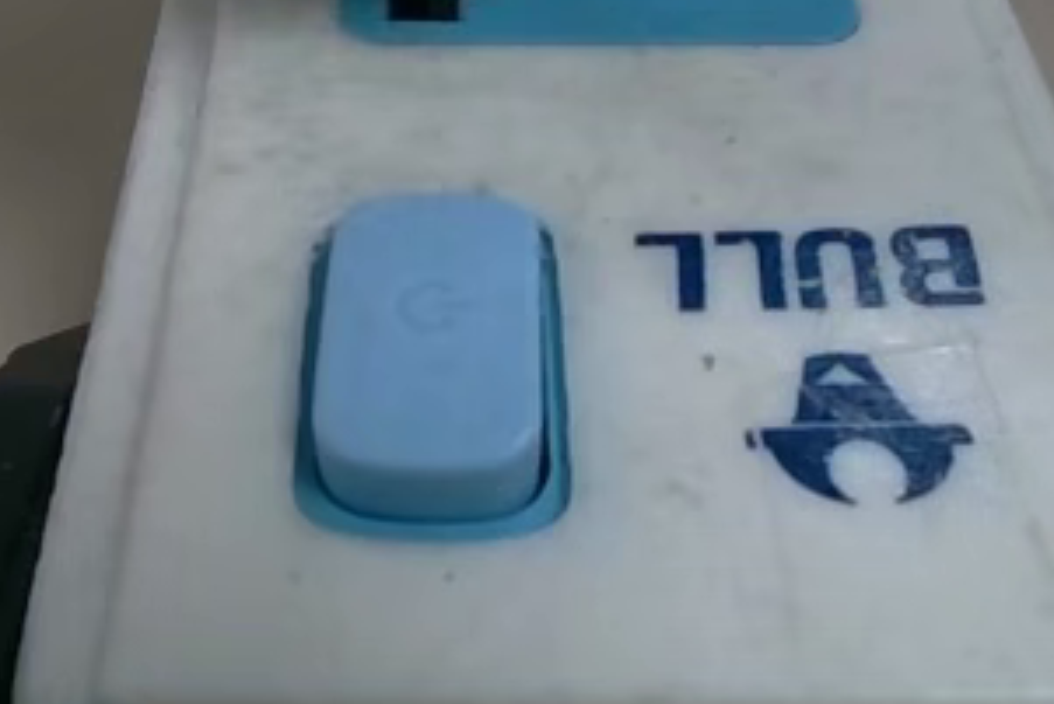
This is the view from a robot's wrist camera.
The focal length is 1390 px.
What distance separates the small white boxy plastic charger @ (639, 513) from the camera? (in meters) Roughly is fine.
~0.06 meters.
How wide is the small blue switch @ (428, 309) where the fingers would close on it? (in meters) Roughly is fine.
~0.01 meters.
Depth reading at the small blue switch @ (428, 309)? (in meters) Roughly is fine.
~0.07 meters.
